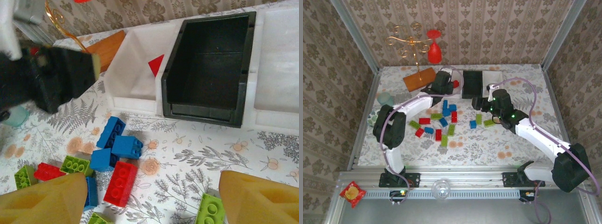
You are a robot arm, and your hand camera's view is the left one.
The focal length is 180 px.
fingertips to the black tray at (210,61) under 500mm?
Yep.
